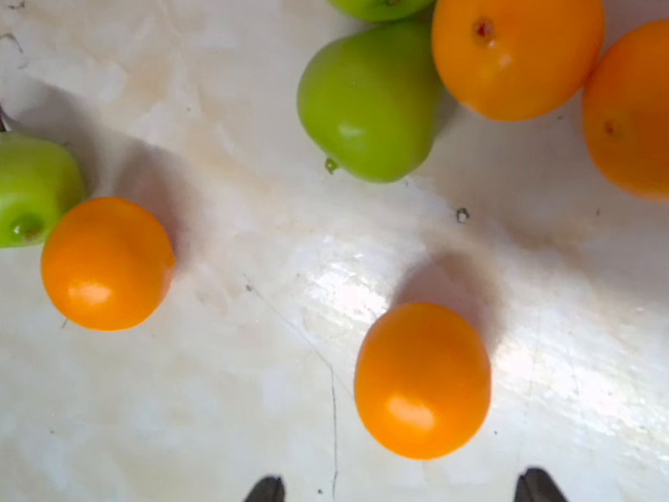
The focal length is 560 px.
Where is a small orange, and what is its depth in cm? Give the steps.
Position in the image: (108, 261)
Opposite edges: (57, 223), (157, 305)
Size in pixels = √((157 - 57)² + (305 - 223)²) = 129 px
Actual size ≈ 3.2 cm
Distance from the camera = focal length × actual size / size in pixels = 560 × 3.2 / 129 = 13.9 cm
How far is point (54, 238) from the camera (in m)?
0.144
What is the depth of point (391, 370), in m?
0.125
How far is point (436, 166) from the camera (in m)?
0.140
